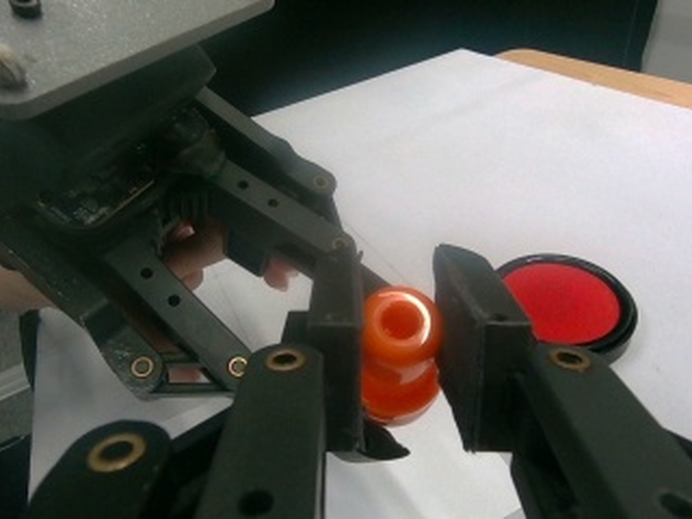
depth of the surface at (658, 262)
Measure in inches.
9.6
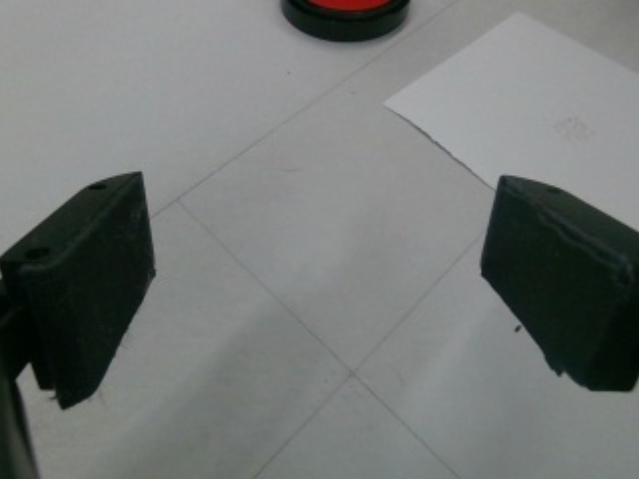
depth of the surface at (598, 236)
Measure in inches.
3.0
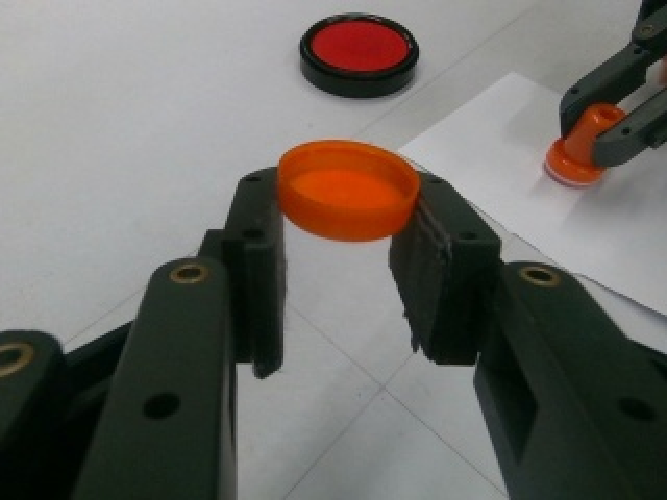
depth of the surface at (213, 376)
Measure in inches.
2.2
